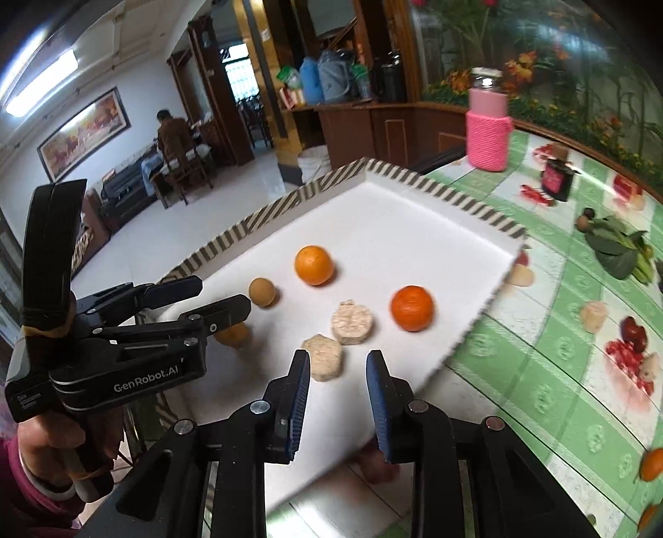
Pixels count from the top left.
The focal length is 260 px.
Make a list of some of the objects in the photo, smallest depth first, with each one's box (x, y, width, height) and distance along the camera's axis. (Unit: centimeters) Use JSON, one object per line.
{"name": "beige round snack", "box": [302, 334, 40, 48], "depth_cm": 16.4}
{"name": "orange fruit", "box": [390, 286, 44, 46], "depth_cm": 16.6}
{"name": "beige round snack", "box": [332, 300, 41, 45], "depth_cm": 17.4}
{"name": "beige round snack", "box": [507, 264, 28, 23], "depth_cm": 19.7}
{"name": "orange fruit", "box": [294, 245, 40, 41], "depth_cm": 20.4}
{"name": "white cardboard tray", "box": [160, 160, 365, 351], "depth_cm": 25.7}
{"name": "pink bottle", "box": [466, 68, 47, 104], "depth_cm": 28.1}
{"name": "blue plastic jug", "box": [299, 57, 25, 48], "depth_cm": 123.7}
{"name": "white bucket", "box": [298, 145, 34, 38], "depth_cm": 165.7}
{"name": "wooden chair", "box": [161, 140, 52, 65], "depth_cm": 237.3}

